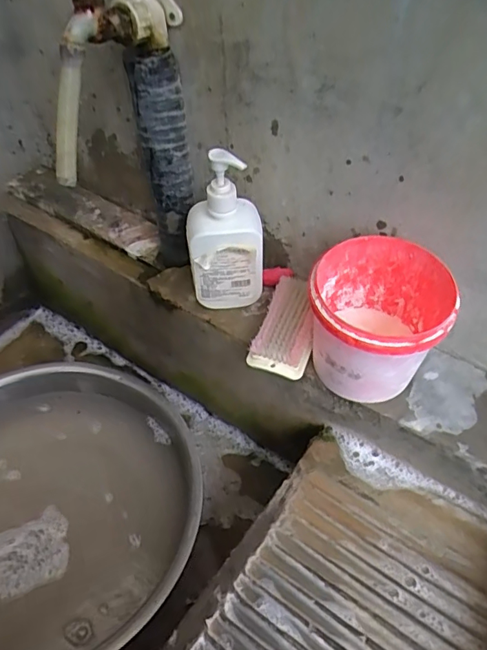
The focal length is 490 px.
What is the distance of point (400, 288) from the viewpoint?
0.531 m

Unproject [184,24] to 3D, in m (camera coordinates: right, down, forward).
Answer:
(-0.059, -0.298, 0.492)

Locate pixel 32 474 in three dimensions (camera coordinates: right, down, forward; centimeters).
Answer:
(-26.7, 19.0, 62.7)

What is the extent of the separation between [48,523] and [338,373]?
1.248 ft

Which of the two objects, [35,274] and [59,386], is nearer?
[59,386]

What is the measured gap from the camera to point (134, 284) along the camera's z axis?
0.641 meters

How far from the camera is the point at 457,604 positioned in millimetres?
449

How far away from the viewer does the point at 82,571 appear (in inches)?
21.58

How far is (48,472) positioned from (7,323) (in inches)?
13.09

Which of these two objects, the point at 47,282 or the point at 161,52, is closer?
the point at 161,52

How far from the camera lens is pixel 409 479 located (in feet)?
1.754

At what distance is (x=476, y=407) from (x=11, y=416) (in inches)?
22.93

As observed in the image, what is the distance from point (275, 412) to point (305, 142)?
33.0cm

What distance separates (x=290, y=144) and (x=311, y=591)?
431 mm

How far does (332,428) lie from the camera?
1.899ft

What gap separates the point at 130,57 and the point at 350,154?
0.244 metres

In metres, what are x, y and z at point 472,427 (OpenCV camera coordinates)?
(0.232, 0.104, 0.501)

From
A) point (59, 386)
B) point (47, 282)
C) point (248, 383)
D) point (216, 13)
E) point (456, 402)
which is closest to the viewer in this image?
point (216, 13)

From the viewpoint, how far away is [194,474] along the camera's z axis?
58.3cm

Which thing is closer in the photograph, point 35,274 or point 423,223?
point 423,223

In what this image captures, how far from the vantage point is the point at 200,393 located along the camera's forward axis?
75.3 centimetres

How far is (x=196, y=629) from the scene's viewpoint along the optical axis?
41.2cm

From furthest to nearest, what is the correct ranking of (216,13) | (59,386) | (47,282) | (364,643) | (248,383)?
(47,282) > (59,386) > (248,383) > (216,13) > (364,643)
